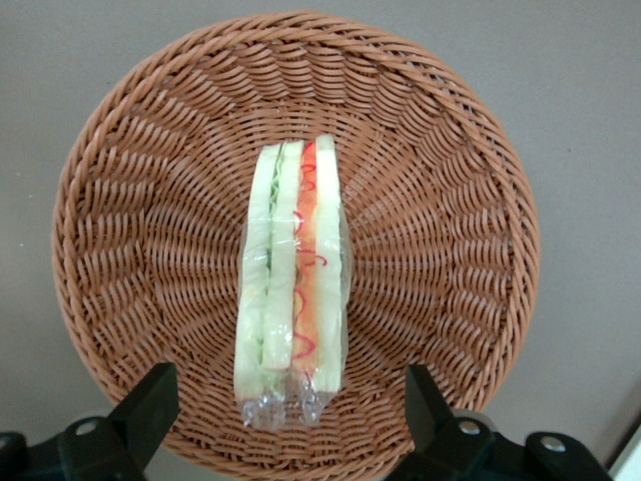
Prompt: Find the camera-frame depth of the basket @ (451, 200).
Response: 10.1 inches

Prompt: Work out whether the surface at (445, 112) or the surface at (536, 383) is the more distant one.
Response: the surface at (536, 383)

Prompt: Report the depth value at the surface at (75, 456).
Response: 3.7 inches

